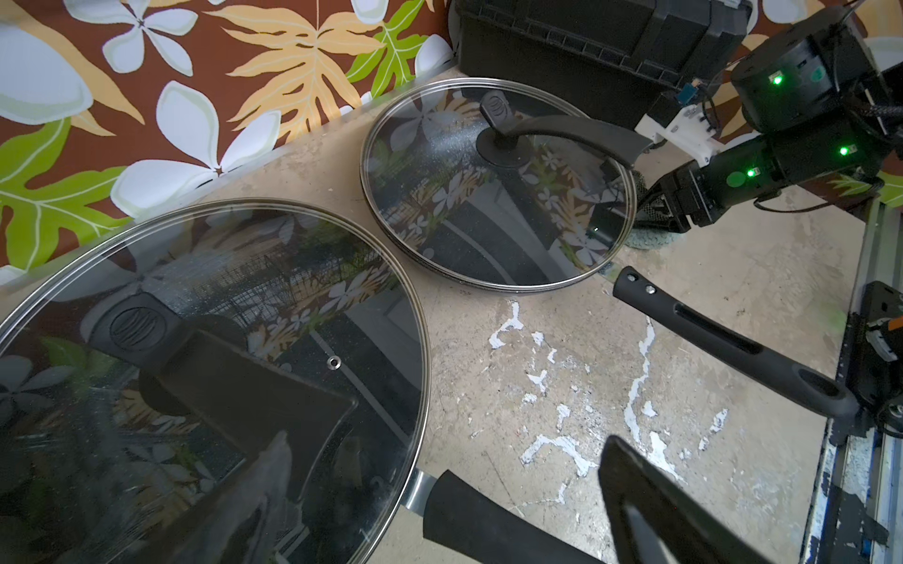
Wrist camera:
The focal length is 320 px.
What are the components, in centimeters, of the vector that starts at the fingertips and ends at the lid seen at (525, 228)? Use camera axes x right, y down, z forward.

7.4, -9.5, 21.1

Determine the vector, in centimeters, from the camera's origin to the black handle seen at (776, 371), with components along x right, y down, z forward.

24.3, 6.5, 23.4

